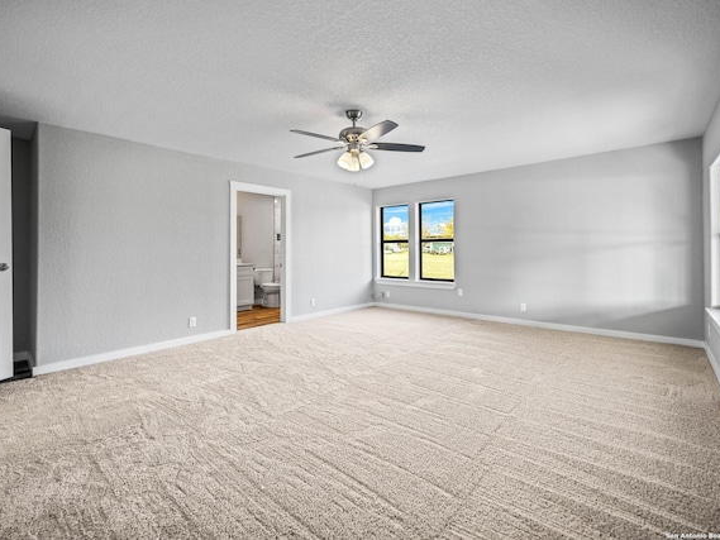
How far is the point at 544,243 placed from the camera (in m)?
5.26

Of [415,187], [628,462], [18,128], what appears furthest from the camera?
[415,187]

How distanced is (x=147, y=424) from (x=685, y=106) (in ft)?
16.6

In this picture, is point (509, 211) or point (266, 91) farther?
point (509, 211)

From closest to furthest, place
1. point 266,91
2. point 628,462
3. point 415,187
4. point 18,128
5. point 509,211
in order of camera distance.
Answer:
point 628,462 → point 266,91 → point 18,128 → point 509,211 → point 415,187

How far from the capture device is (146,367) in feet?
12.3

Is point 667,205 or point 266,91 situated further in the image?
point 667,205

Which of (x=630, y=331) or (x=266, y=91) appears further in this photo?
(x=630, y=331)

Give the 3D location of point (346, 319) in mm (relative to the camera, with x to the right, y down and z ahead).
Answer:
(-226, 828, 6130)

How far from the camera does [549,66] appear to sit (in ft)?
8.15

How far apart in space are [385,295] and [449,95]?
4828 millimetres

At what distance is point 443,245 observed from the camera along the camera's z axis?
657 cm

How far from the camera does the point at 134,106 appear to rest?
3.24m

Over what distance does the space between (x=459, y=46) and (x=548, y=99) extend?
4.08 ft

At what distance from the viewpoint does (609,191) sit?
466cm

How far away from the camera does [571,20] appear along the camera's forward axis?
199 cm

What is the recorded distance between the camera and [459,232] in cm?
620

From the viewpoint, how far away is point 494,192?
226 inches

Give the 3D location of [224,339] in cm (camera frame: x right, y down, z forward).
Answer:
(-178, 92, 487)

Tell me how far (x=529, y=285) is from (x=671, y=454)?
3.62 meters

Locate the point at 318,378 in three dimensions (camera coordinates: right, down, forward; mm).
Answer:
(-378, 996, 3346)

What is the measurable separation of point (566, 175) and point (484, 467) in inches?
177

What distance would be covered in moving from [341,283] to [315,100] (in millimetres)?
4106
